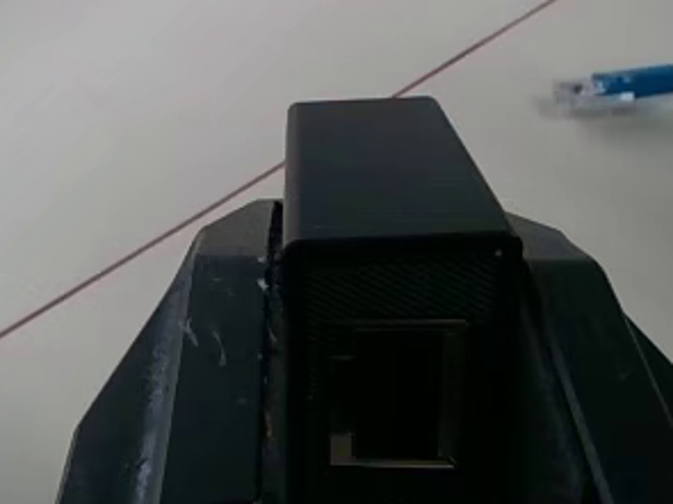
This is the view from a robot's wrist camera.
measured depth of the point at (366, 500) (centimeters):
7.7
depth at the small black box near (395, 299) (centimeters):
7.2
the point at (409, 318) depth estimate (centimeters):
7.2
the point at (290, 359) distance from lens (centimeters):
7.2
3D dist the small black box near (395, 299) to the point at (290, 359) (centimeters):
0.9
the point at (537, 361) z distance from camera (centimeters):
6.8
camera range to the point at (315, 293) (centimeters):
7.1
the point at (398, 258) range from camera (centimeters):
7.1
